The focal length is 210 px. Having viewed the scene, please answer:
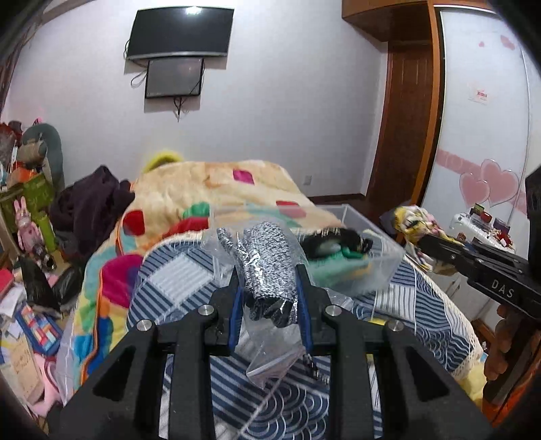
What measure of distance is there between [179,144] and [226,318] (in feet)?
5.032

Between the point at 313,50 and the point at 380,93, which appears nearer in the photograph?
the point at 313,50

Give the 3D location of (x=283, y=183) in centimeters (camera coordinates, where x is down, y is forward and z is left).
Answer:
(-15.3, 88.2, -5.2)

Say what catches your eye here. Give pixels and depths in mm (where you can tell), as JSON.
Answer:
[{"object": "colourful fleece blanket", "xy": [210, 189], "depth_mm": 702}, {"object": "scrunchie", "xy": [412, 220], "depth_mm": 172}, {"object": "blue patterned bedspread", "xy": [405, 311], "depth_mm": 238}, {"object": "clear plastic bin", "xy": [375, 267]}, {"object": "wooden door", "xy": [402, 128], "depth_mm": 1669}]

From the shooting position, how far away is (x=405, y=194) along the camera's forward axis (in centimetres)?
177.4

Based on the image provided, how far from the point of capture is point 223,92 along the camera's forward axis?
1284 millimetres

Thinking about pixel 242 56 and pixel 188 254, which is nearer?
pixel 188 254

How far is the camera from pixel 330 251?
0.255 meters

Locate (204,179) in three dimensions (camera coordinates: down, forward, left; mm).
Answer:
(-147, 739, 248)

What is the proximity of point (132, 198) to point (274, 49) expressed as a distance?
1.493m

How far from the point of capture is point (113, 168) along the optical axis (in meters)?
1.179

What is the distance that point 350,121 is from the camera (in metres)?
1.836

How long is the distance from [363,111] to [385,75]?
576 millimetres

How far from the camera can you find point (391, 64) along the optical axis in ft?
4.987

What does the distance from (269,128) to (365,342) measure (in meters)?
1.697

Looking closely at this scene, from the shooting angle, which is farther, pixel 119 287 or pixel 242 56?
pixel 242 56

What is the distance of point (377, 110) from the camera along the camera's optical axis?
188.1cm

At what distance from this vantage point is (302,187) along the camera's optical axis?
1990mm
